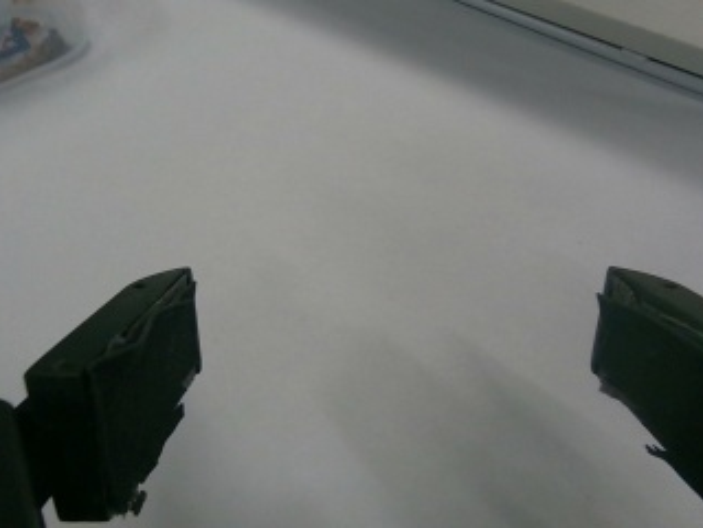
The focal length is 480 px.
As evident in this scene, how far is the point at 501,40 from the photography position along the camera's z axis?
0.664ft

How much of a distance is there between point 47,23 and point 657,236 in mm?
298

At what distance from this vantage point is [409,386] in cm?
13.2

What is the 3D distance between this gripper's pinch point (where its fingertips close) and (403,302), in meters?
0.034

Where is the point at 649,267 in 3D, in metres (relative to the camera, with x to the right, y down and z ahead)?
(0.089, 0.001, 0.142)

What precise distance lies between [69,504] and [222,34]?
217 millimetres

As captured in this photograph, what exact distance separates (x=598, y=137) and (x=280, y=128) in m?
0.119

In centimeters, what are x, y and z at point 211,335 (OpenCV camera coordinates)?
(-4.3, 2.2, 14.6)

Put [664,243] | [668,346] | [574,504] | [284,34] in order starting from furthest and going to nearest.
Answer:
[284,34] → [664,243] → [574,504] → [668,346]

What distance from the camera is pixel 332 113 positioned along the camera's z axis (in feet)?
0.626

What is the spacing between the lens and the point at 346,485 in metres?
0.121

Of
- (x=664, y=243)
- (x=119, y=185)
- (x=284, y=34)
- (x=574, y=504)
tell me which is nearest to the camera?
(x=574, y=504)

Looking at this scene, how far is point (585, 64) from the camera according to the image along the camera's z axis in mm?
189

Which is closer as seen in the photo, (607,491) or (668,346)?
(668,346)

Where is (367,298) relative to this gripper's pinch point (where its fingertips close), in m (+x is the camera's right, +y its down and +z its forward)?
(-0.005, 0.004, 0.035)

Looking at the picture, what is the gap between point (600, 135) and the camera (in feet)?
0.558

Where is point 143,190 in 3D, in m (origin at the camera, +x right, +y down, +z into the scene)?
(-0.078, -0.028, 0.180)

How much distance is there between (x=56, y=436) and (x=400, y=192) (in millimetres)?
128

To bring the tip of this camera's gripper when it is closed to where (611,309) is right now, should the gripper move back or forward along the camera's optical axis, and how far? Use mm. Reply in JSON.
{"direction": "back", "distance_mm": 29}

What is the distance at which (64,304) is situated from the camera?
0.158 metres

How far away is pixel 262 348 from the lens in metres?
0.143

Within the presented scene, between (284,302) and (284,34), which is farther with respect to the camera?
(284,34)

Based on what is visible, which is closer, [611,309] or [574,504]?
[611,309]

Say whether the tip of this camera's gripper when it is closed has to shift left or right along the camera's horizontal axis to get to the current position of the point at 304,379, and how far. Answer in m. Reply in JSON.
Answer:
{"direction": "left", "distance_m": 0.023}

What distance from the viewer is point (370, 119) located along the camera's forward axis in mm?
186

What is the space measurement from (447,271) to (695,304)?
0.260 feet

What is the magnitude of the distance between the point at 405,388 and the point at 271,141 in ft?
0.355
